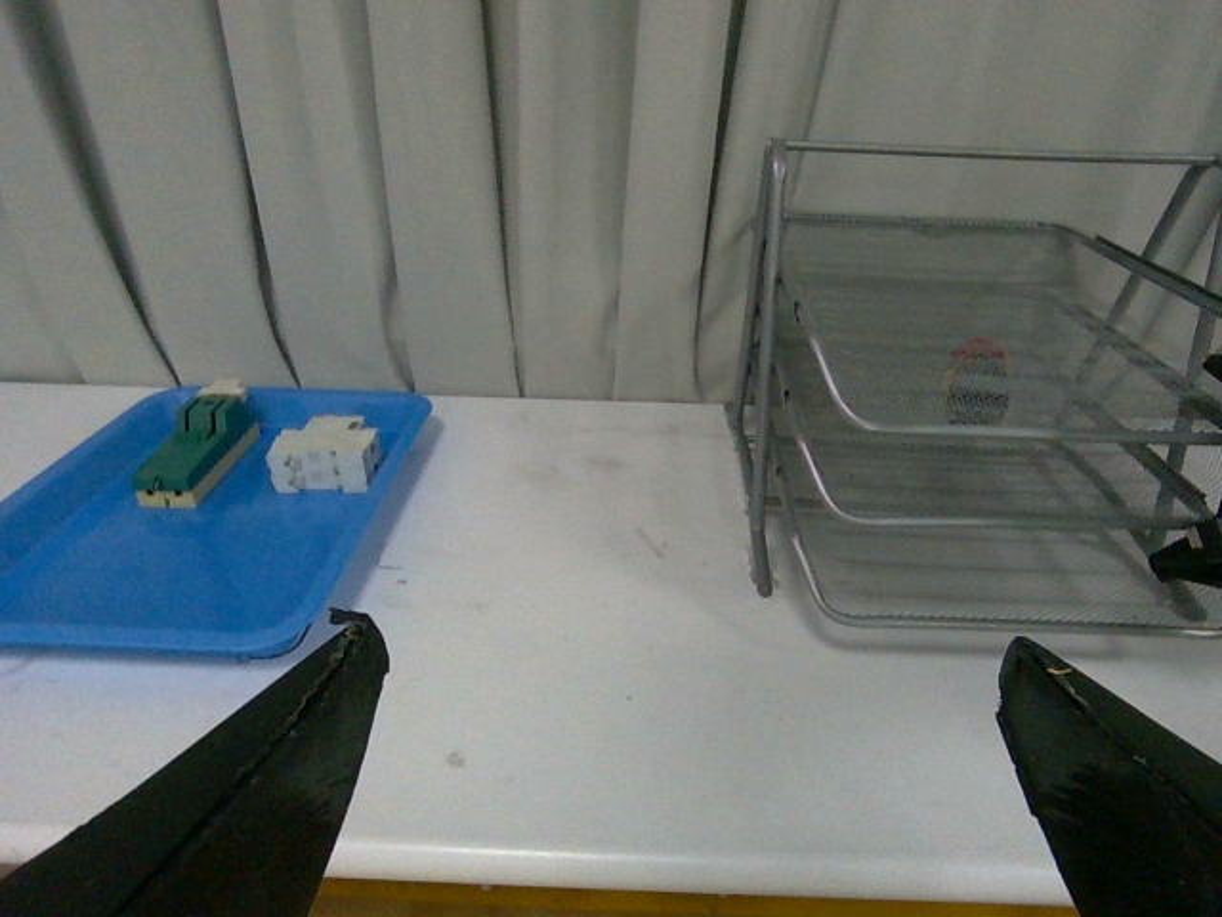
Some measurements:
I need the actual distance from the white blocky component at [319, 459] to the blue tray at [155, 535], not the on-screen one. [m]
Best guess: 0.125 meters.
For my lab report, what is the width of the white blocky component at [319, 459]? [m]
Around 0.084 meters across.
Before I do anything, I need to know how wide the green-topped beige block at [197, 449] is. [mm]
Approximately 56 millimeters.
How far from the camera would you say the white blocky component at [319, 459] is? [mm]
586 millimeters, roughly.
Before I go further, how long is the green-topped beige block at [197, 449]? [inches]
Somewhere around 4.7 inches.
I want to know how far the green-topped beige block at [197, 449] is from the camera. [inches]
I'd say 23.5 inches.
